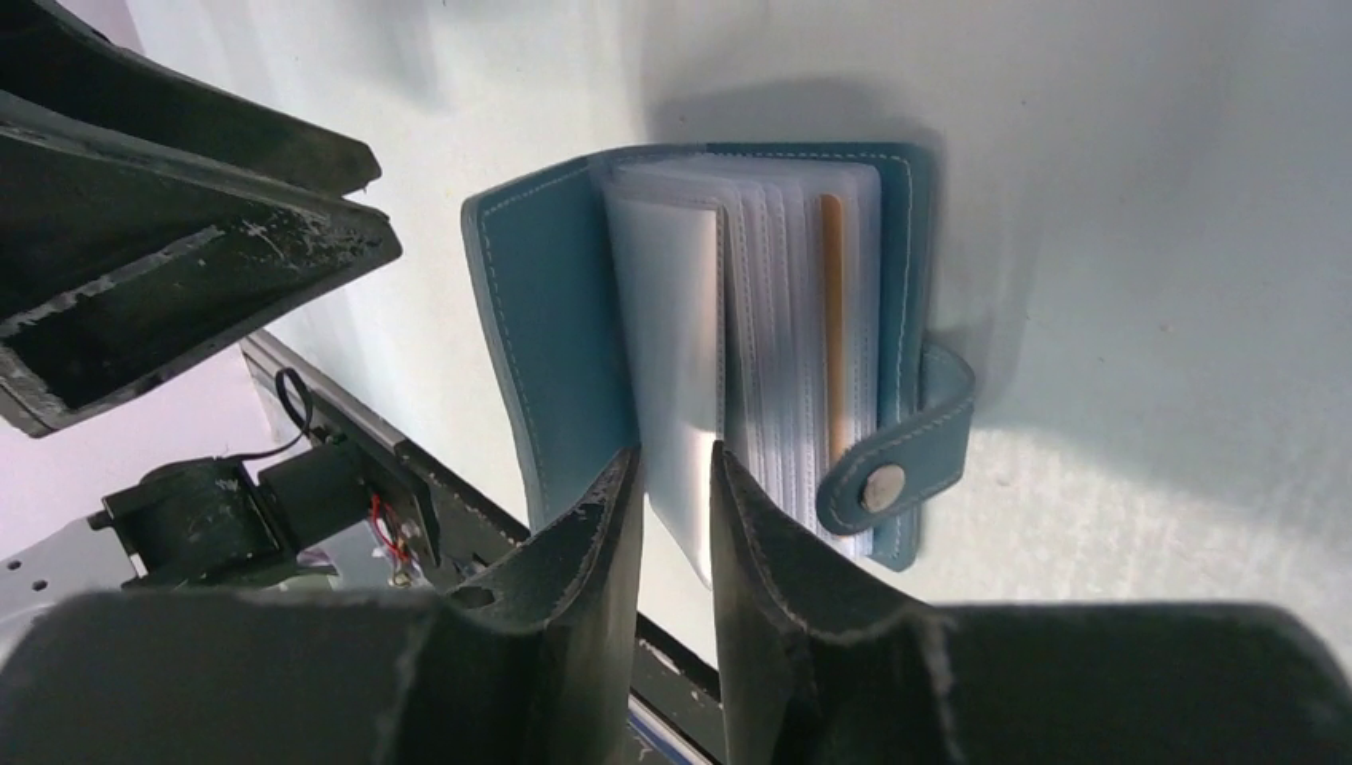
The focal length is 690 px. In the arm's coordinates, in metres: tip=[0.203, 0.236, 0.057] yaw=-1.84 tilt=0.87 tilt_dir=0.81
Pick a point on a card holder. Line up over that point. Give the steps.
Card holder: pixel (538, 230)
Where the gripper would land: (721, 433)
Gap right in the picture ≈ -0.048 m
Gap up in the picture ≈ 0.040 m
Picture right, in the arm's axes = (cos(yaw), sin(yaw)) = (cos(-1.84), sin(-1.84)) = (-0.266, -0.964)
Picture up, in the arm's axes = (-sin(yaw), cos(yaw)) = (0.964, -0.266)
Move = gap right · picture right + gap up · picture up = -0.048 · (-0.266, -0.964) + 0.040 · (0.964, -0.266) = (0.051, 0.036) m
New position = tip + move = (0.203, 0.236) + (0.051, 0.036) = (0.254, 0.272) m
Length of the move = √(0.051² + 0.036²) = 0.062 m
Lined up already (within 0.02 m)? 0.062 ≥ 0.02, so no
